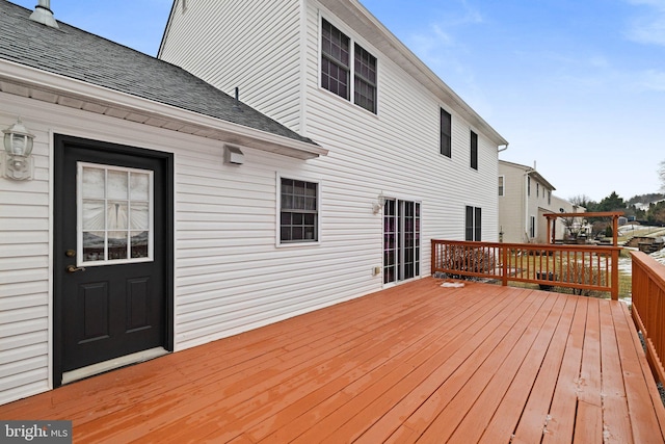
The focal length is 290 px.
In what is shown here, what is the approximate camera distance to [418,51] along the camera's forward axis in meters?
18.6

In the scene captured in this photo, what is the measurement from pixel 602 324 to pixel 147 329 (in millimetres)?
5950

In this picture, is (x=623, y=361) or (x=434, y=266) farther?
(x=434, y=266)

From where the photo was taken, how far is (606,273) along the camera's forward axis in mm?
5598

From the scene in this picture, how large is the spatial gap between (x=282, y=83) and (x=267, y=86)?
468mm

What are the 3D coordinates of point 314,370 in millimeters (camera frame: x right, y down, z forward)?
(-175, 1431, 2766)

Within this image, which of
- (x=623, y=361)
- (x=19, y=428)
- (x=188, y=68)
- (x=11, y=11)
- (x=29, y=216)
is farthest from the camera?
(x=188, y=68)

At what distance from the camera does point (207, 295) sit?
3527mm

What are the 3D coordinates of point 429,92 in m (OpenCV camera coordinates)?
(2.72, -3.63, 8.03)

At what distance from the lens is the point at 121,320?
2945 millimetres

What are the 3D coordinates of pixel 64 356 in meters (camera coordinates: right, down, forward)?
(-2.43, 1.22, 2.61)

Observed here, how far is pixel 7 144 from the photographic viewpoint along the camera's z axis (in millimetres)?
2254

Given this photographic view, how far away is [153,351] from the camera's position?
3.14m

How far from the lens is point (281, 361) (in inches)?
117

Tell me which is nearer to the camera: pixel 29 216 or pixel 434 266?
pixel 29 216

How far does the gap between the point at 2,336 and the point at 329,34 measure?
5.72 m

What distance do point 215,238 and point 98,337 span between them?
4.82 feet

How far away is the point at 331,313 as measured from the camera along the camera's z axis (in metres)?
4.64

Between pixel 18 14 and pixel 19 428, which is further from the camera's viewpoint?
pixel 18 14

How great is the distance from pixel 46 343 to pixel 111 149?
1.82m

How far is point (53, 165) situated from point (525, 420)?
14.0ft

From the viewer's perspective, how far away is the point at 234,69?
598 cm

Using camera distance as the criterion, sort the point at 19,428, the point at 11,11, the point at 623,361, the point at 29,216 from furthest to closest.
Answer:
the point at 11,11 → the point at 623,361 → the point at 29,216 → the point at 19,428
